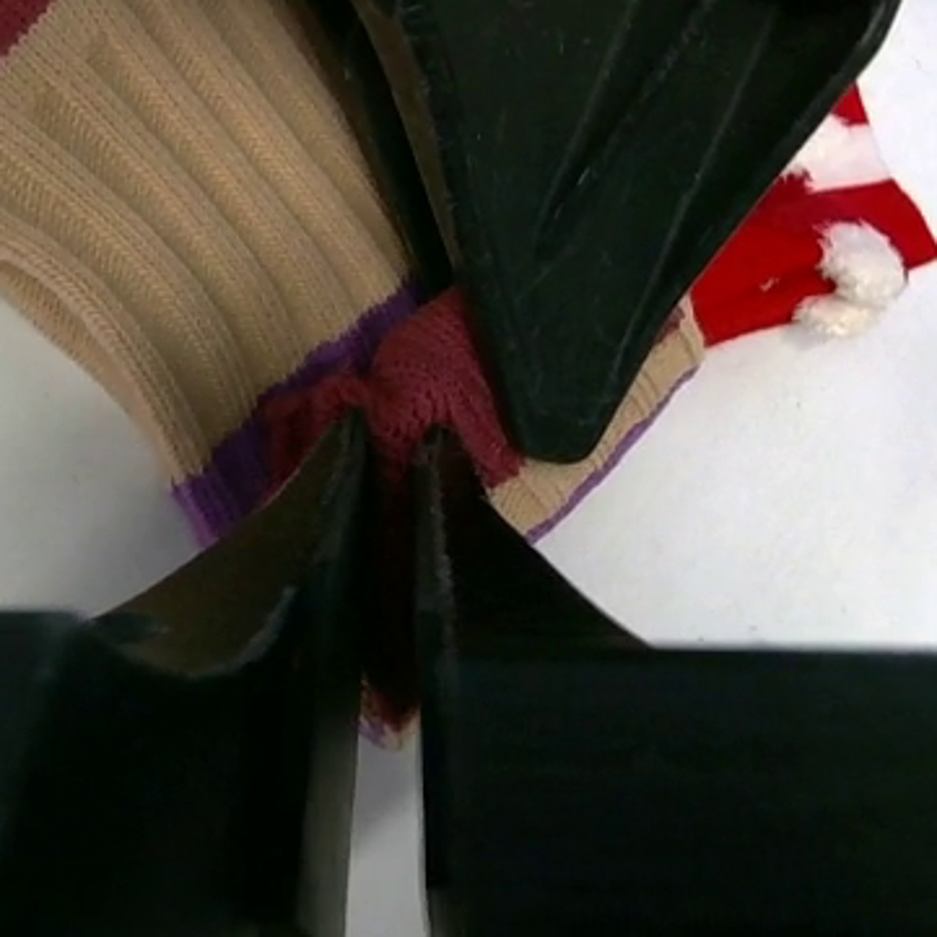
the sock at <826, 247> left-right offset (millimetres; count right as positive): 81
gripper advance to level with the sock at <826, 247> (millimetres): 59
